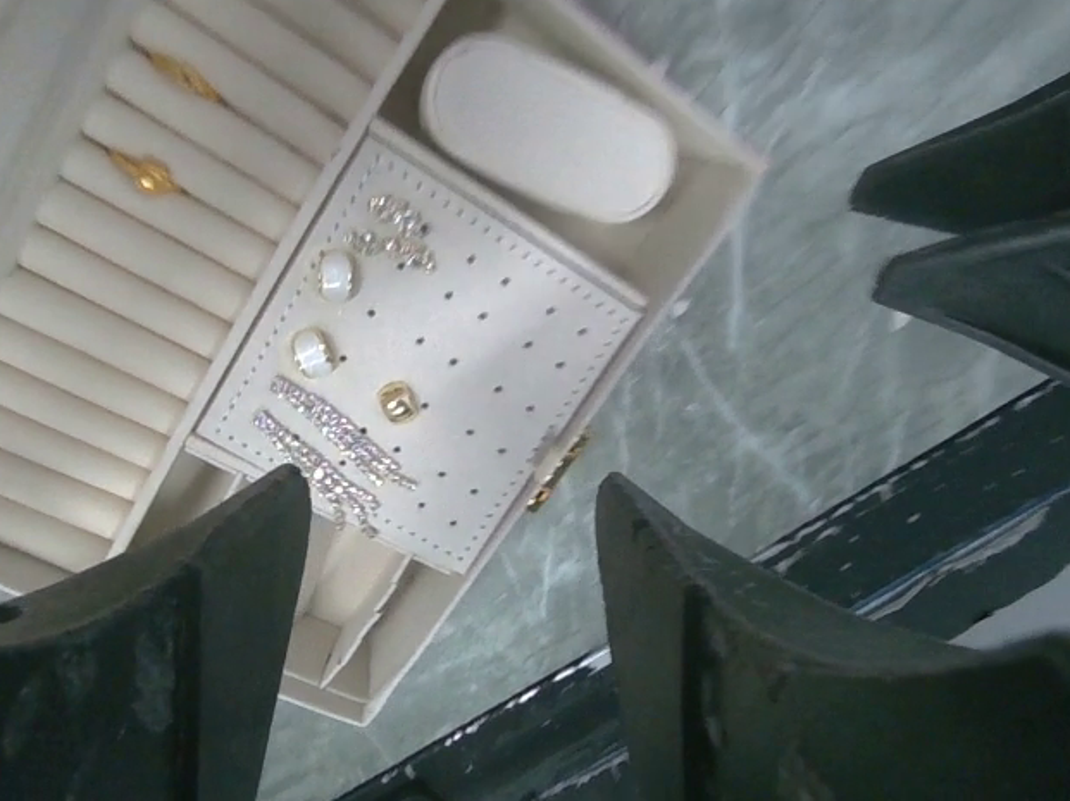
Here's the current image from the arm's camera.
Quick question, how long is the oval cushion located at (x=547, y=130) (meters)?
I make the oval cushion located at (x=547, y=130) about 0.072 meters.

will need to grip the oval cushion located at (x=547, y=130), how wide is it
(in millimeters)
Maybe 35 millimeters.

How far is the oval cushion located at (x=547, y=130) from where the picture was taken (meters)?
It's about 0.198 meters away.

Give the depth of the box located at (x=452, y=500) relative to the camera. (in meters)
Its depth is about 0.236 meters.

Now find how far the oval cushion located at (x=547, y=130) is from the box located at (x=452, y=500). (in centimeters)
approx 11.4 centimeters

